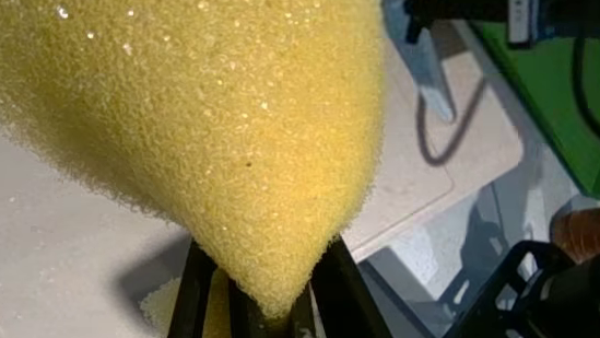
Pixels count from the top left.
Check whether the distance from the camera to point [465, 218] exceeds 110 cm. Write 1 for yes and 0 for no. 0
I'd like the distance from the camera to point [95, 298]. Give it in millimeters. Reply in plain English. Relative to the camera, point [95, 298] sits at a depth of 428 mm.
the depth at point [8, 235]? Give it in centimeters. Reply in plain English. Seen from the camera, point [8, 235] lies at a depth of 40.9 cm.
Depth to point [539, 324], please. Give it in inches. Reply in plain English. Along the camera's viewing axis, point [539, 324] is 26.8 in out.
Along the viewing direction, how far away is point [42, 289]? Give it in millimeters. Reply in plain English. The distance between the lens and point [42, 289] is 416 mm.
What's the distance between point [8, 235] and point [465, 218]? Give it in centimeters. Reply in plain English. The segment joining point [8, 235] and point [465, 218] has a length of 48.9 cm.
